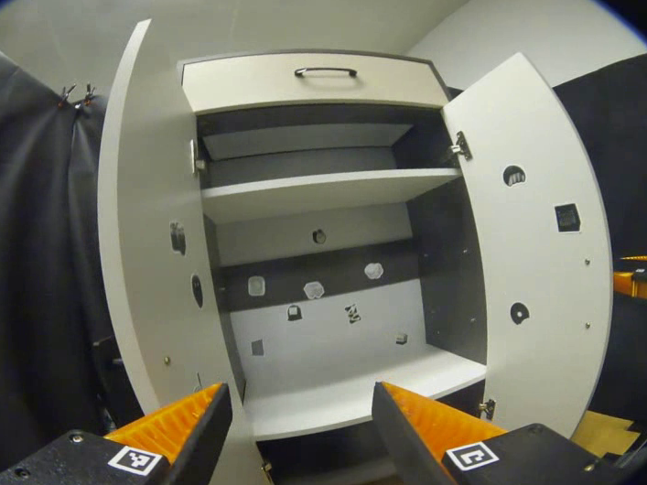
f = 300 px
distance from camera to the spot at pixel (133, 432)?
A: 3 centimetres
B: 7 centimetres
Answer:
B: 7 centimetres
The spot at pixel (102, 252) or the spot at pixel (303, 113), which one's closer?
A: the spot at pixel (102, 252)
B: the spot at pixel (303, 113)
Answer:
A: the spot at pixel (102, 252)
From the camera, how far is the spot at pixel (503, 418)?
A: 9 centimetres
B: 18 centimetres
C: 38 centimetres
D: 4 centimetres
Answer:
C: 38 centimetres
